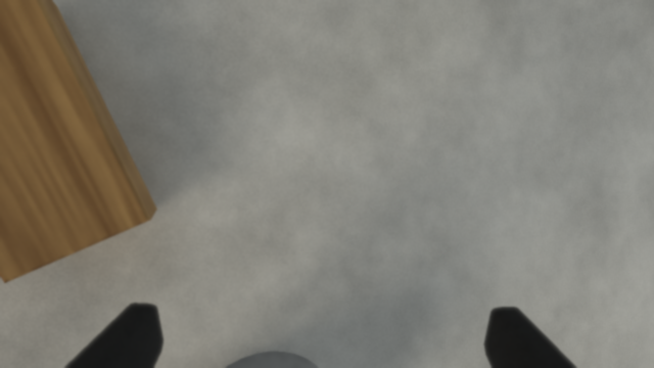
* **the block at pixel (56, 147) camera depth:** 11 cm
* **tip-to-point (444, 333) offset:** 6 cm to the right; 8 cm down; 9 cm forward
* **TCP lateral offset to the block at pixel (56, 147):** 8 cm to the left
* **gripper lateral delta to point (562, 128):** 14 cm to the right
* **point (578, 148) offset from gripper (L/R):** 15 cm to the right
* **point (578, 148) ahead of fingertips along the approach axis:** 15 cm
